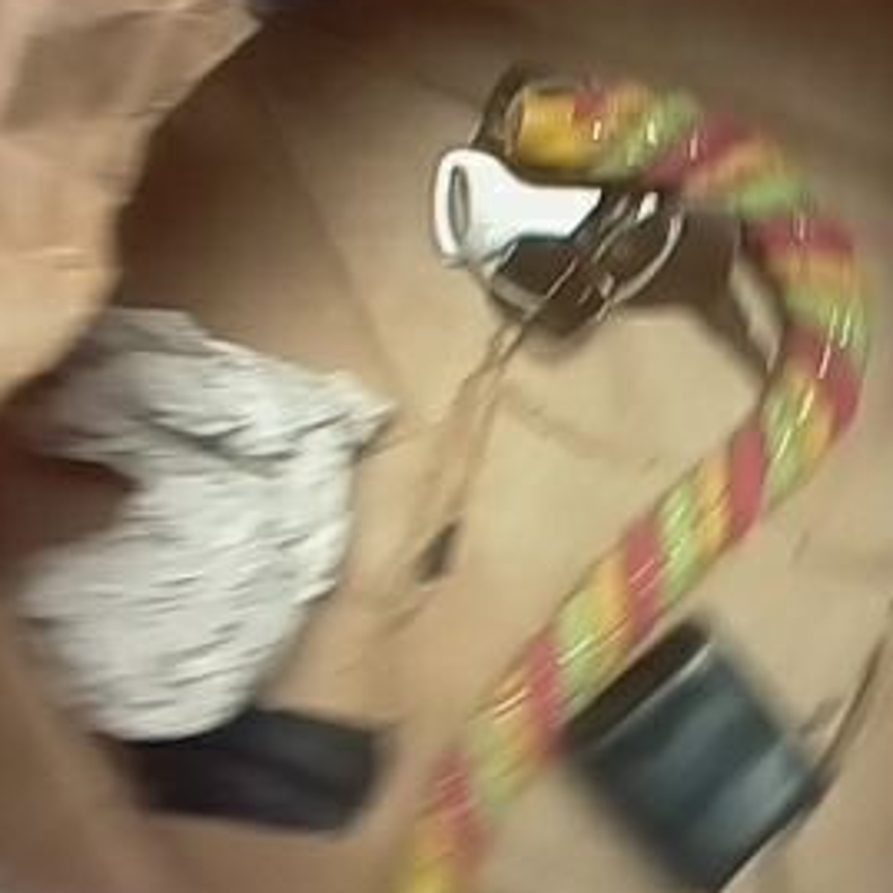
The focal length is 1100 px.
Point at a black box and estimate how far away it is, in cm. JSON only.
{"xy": [695, 755], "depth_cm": 22.9}
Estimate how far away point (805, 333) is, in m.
0.236
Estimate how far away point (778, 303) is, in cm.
24.3
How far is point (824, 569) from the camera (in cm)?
25.0
